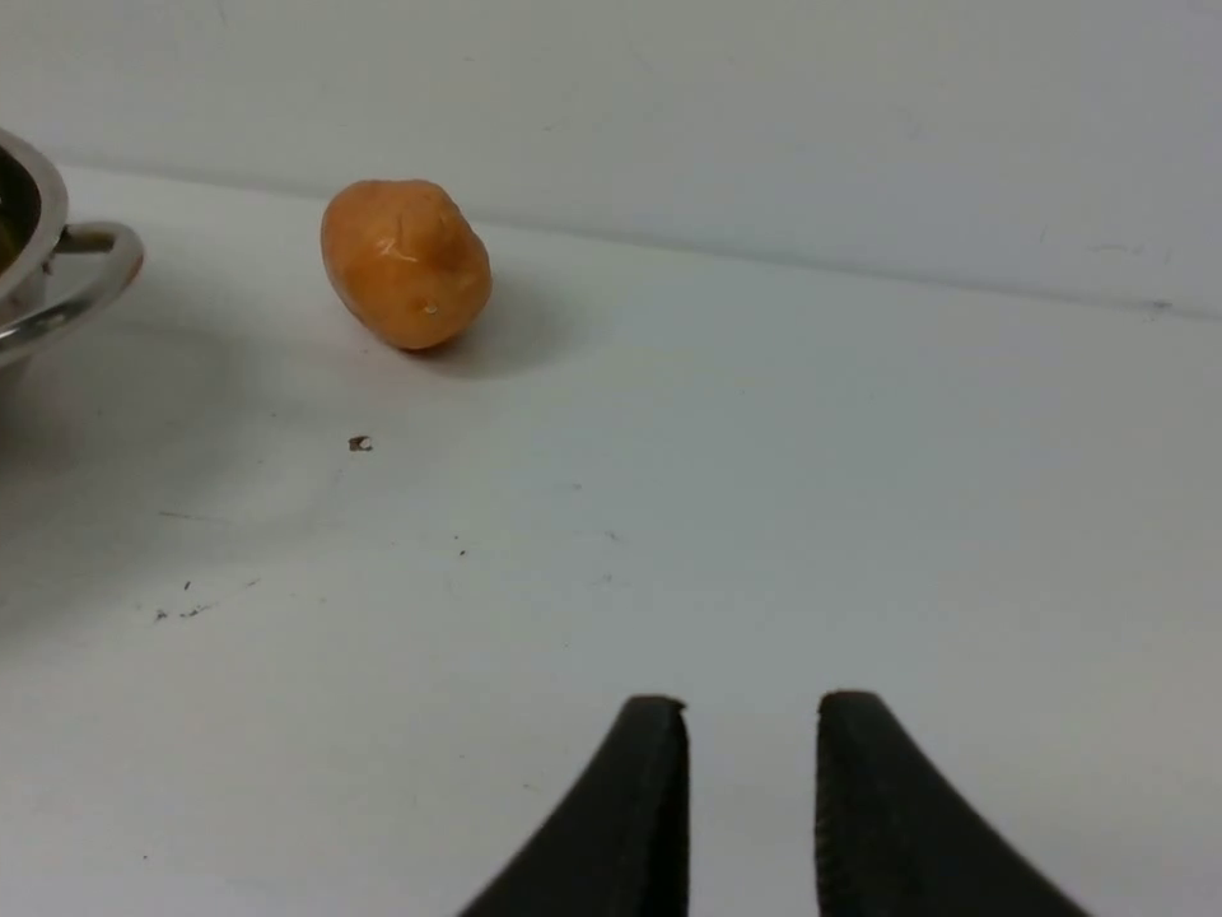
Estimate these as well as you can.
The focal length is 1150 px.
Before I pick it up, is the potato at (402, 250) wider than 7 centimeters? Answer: no
